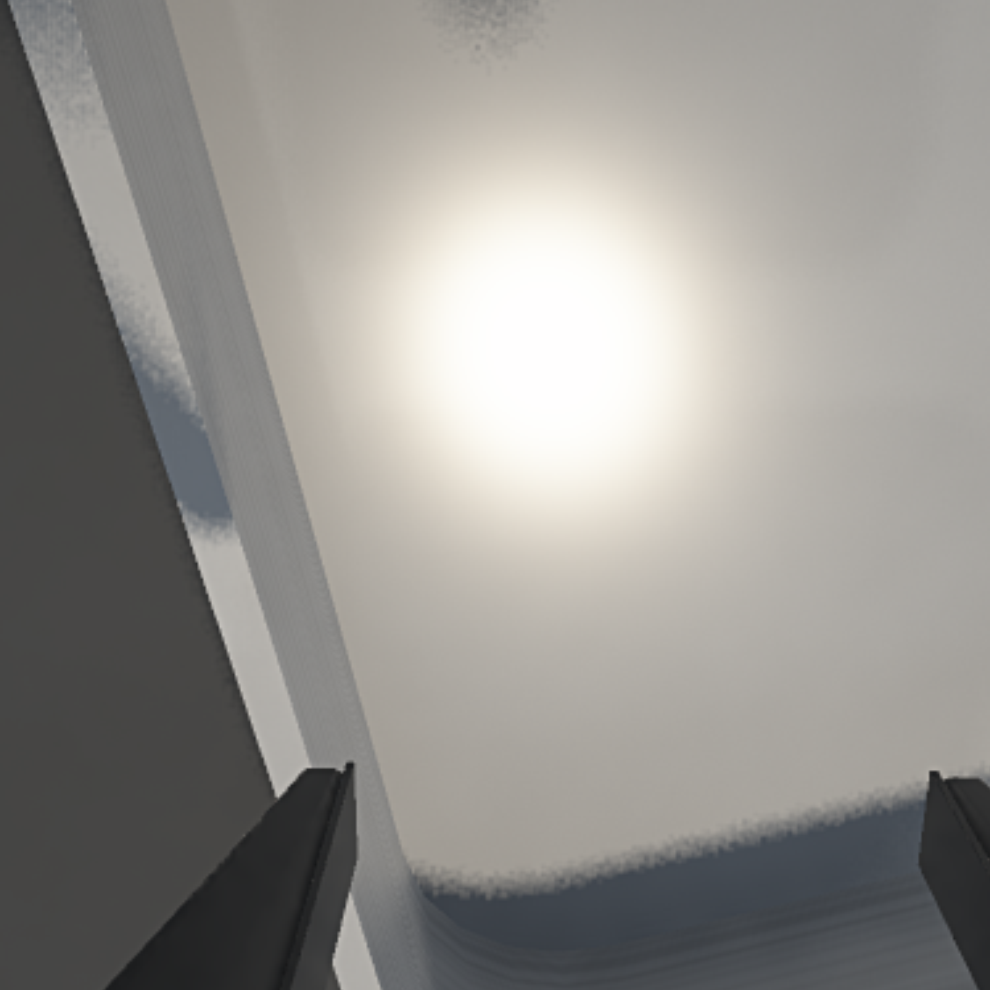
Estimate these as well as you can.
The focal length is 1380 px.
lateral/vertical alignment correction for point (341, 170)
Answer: left: 4.0 cm and up: 5.1 cm
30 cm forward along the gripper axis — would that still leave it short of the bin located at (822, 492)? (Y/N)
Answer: N
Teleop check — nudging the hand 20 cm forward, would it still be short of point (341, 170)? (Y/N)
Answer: N
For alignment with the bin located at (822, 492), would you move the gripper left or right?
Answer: right
